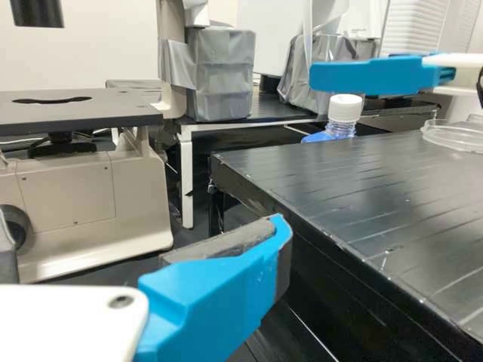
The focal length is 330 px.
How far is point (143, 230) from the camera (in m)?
0.421
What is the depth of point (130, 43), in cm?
94.5
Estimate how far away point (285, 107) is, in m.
0.563
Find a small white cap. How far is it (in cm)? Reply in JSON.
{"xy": [344, 105], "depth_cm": 40.4}
